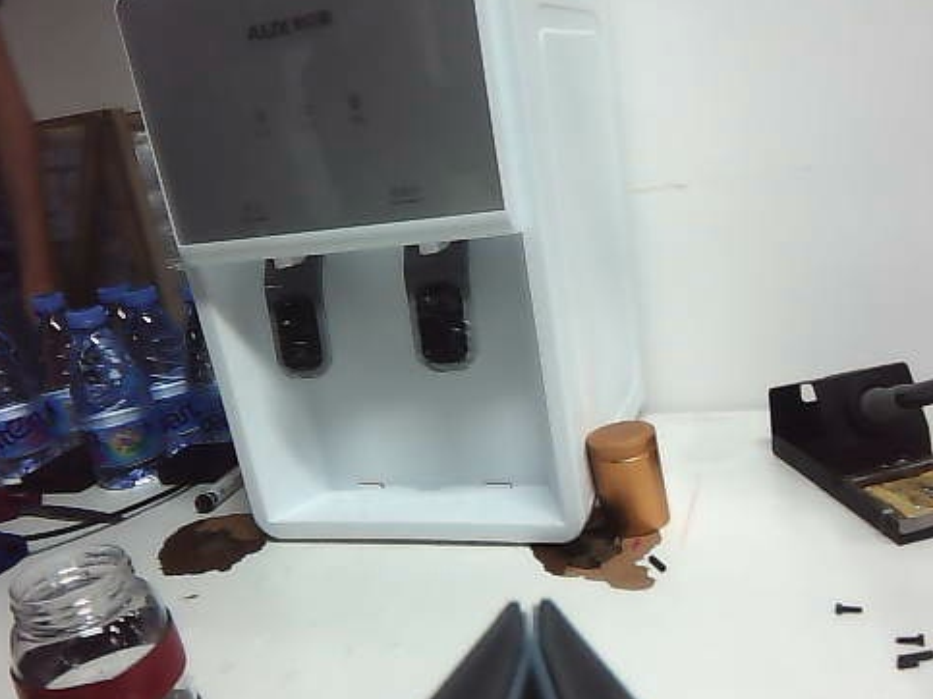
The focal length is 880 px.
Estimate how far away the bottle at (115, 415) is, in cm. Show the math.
Real size ≈ 16.4 cm
Opposite edges: (83, 309), (137, 484)
Size in the image = √((137 - 83)² + (484 - 309)²) = 183 px
Depth = focal length · real size / size in the image = 880 · 16.4 / 183 = 78.9 cm
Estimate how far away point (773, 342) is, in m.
0.749
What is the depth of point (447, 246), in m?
0.537
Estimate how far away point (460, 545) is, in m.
0.602
